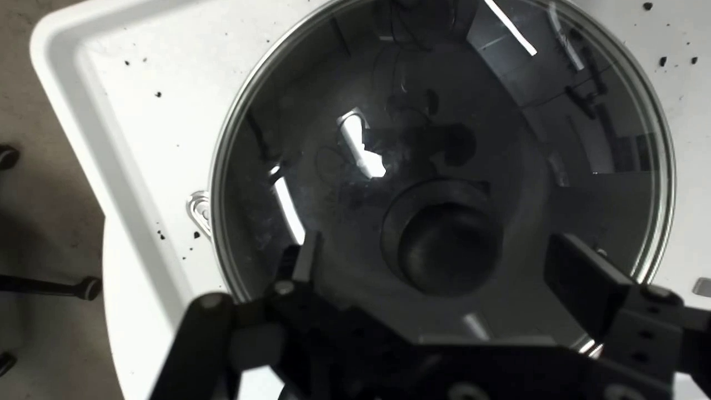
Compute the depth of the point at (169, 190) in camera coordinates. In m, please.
about 0.346 meters

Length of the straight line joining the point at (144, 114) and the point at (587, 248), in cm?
about 32.4 centimeters

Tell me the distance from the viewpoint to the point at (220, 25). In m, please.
about 0.305 meters

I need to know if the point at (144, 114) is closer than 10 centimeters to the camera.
no

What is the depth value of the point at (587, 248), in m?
about 0.143 meters

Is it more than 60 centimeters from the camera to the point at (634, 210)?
no

